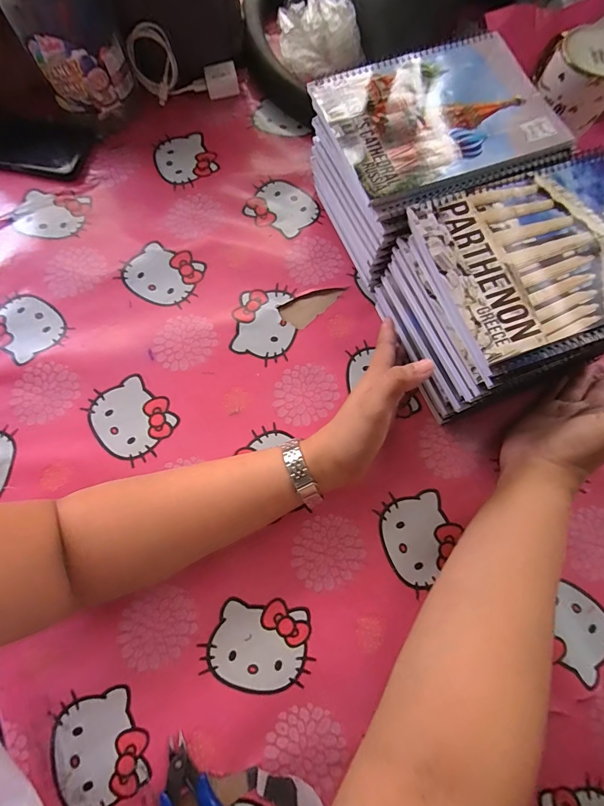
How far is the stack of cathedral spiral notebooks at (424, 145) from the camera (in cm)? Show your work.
Edge pixels: (320, 201), (519, 64)
Physical size ~ 25.4 cm
Size in pixels = sqrt((519 - 320)**2 + (201 - 64)**2) = 242 px
Focal length ~ 380 px
Distance from the camera = focal length * physical size / size in pixels = 380 * 25.4 / 242 = 39.9 cm
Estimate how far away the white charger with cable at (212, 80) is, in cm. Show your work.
Edge pixels: (127, 38), (239, 93)
Physical size ~ 16.0 cm
Size in pixels = sqrt((239 - 127)**2 + (93 - 38)**2) = 125 px
Distance from the camera = focal length * physical size / size in pixels = 380 * 16.0 / 125 = 48.6 cm
